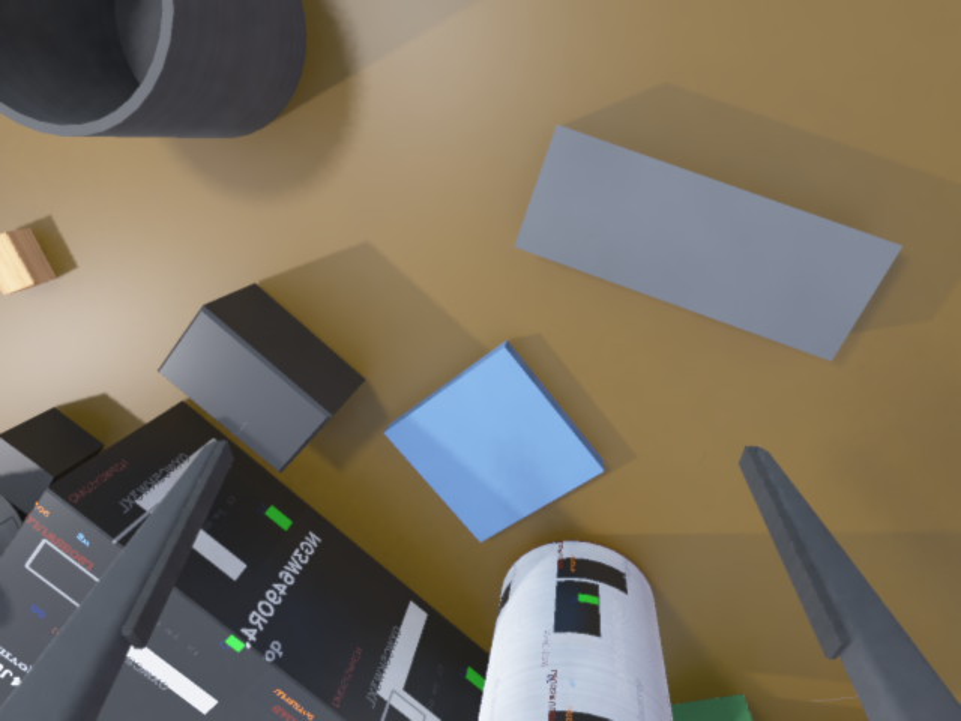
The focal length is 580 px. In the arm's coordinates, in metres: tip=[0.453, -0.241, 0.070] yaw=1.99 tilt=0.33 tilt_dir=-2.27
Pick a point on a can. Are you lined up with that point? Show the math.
Can: at (575, 640)
Spot straight below the gripper: (532, 299)
Error right in the image: about 0.025 m
Error up in the image: about -0.115 m
Image right, in the arm's axes = (cos(yaw), sin(yaw)) = (cos(1.99), sin(1.99)) = (-0.407, 0.913)
Image up, in the arm's axes = (-sin(yaw), cos(yaw)) = (-0.913, -0.407)
Move = error right * image right + error up * image up = 0.025 * (-0.407, 0.913) + (-0.115) * (-0.913, -0.407) = (0.095, 0.070) m
New position = tip + move = (0.453, -0.241) + (0.095, 0.070) = (0.548, -0.171) m
Length of the move = sqrt(0.095^2 + 0.070^2) = 0.118 m
Lined up (within 0.02 m)? 0.118 >= 0.02, so no
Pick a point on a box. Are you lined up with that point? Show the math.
Box: at (236, 600)
Spot straight below the gripper: (532, 299)
Error right in the image: about -0.110 m
Error up in the image: about -0.113 m
Image right, in the arm's axes = (cos(yaw), sin(yaw)) = (cos(1.99), sin(1.99)) = (-0.407, 0.913)
Image up, in the arm's axes = (-sin(yaw), cos(yaw)) = (-0.913, -0.407)
Move = error right * image right + error up * image up = -0.110 * (-0.407, 0.913) + (-0.113) * (-0.913, -0.407) = (0.148, -0.054) m
New position = tip + move = (0.453, -0.241) + (0.148, -0.054) = (0.601, -0.295) m
Length of the move = sqrt(0.148^2 + (-0.054)^2) = 0.158 m
Lined up (within 0.02 m)? 0.158 >= 0.02, so no
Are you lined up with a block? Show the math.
Block: at (701, 244)
Spot straight below the gripper: (532, 299)
Error right in the image: about 0.060 m
Error up in the image: about 0.028 m
Image right, in the arm's axes = (cos(yaw), sin(yaw)) = (cos(1.99), sin(1.99)) = (-0.407, 0.913)
Image up, in the arm's axes = (-sin(yaw), cos(yaw)) = (-0.913, -0.407)
Move = error right * image right + error up * image up = 0.060 * (-0.407, 0.913) + 0.028 * (-0.913, -0.407) = (-0.050, 0.043) m
New position = tip + move = (0.453, -0.241) + (-0.050, 0.043) = (0.403, -0.198) m
Length of the move = sqrt((-0.050)^2 + 0.043^2) = 0.066 m
Lined up (within 0.02 m)? 0.066 >= 0.02, so no
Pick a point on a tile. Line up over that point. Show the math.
Tile: at (494, 443)
Spot straight below the gripper: (532, 299)
Error right in the image: about -0.013 m
Error up in the image: about -0.064 m
Image right, in the arm's axes = (cos(yaw), sin(yaw)) = (cos(1.99), sin(1.99)) = (-0.407, 0.913)
Image up, in the arm's axes = (-sin(yaw), cos(yaw)) = (-0.913, -0.407)
Move = error right * image right + error up * image up = -0.013 * (-0.407, 0.913) + (-0.064) * (-0.913, -0.407) = (0.064, 0.014) m
New position = tip + move = (0.453, -0.241) + (0.064, 0.014) = (0.517, -0.227) m
Length of the move = sqrt(0.064^2 + 0.014^2) = 0.066 m
Lined up before the move (within 0.02 m)? 0.066 >= 0.02, so no
